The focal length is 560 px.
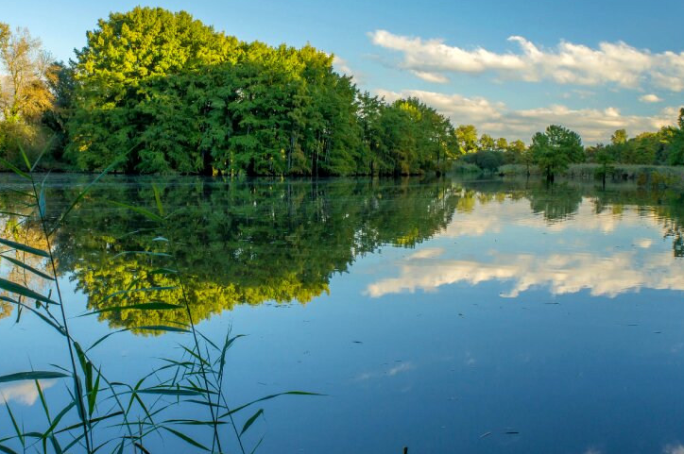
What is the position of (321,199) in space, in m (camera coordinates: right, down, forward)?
(-0.69, -0.93, 19.05)

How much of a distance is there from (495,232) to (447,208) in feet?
19.9

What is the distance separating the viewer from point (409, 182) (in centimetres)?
3908

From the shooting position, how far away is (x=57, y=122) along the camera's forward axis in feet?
135

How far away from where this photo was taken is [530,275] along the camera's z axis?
726 cm

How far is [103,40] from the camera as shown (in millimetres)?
35705

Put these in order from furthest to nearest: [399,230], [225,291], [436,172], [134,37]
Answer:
[436,172], [134,37], [399,230], [225,291]

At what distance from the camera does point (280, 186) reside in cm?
2752

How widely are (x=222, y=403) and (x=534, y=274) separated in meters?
5.13

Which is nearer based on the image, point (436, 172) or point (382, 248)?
point (382, 248)

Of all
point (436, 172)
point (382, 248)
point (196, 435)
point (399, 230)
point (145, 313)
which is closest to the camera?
point (196, 435)

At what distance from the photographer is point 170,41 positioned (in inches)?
1435

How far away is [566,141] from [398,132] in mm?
16396

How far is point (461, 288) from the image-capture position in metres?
6.45

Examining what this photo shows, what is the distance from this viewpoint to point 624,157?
68036 millimetres

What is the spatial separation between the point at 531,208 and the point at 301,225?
31.2ft

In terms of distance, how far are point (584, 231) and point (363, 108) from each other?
3935 cm

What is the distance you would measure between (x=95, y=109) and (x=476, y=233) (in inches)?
1207

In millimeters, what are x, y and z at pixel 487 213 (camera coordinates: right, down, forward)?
(4043, -369, 15857)

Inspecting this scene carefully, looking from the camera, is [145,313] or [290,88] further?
[290,88]

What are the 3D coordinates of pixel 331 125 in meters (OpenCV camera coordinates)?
(-0.83, -7.67, 42.41)

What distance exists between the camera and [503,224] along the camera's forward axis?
43.0ft

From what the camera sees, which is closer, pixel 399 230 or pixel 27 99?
pixel 399 230
